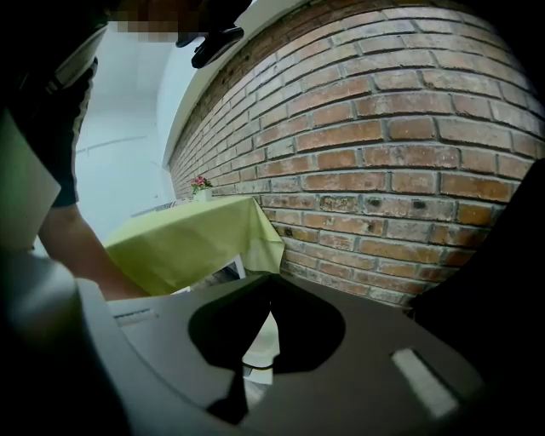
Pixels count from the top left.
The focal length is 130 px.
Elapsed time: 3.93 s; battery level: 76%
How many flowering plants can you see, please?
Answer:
One
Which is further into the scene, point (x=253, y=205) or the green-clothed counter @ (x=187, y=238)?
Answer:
Point (x=253, y=205) is further away.
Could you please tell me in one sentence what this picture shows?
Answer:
A wide-angle view past a gripper's dark fingers shows a table with a yellow-green cloth beside a brick wall, with part of a person at the left.
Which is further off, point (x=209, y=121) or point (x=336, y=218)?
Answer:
My answer is point (x=209, y=121).
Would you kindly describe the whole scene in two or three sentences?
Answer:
A brick wall curves across the right side of this wide-angle view, and a table draped in a yellow-green cloth stands next to it with a small flowering plant on top. Part of a person, including a bare arm, is visible on the left. The gripper's dark fingers and grey body fill the lower part of the picture.
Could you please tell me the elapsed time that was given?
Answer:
3.93 s
